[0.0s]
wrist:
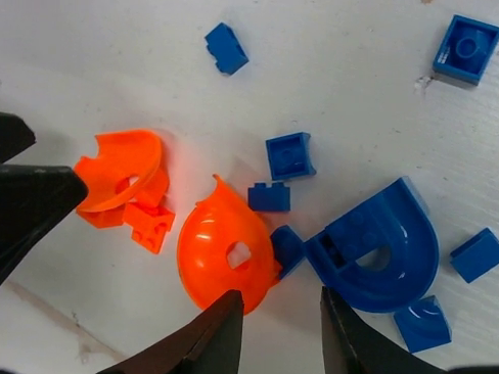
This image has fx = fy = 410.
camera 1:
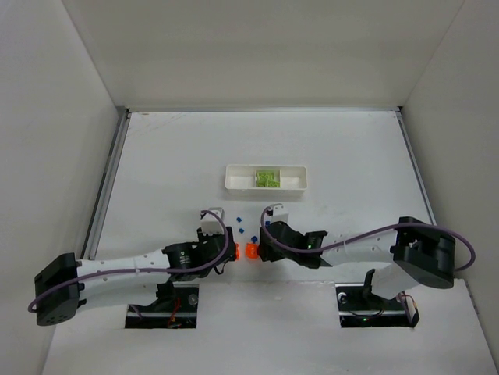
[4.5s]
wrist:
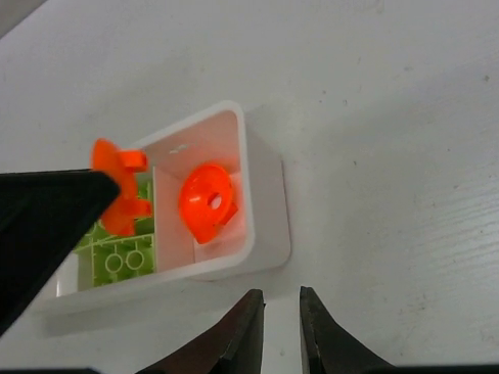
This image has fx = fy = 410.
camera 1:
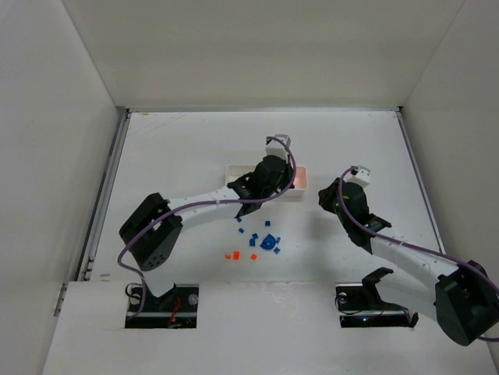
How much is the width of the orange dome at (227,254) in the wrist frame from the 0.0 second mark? 4.3 cm.
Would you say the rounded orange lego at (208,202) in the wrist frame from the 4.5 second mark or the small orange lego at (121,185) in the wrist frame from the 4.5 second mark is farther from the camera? The rounded orange lego.
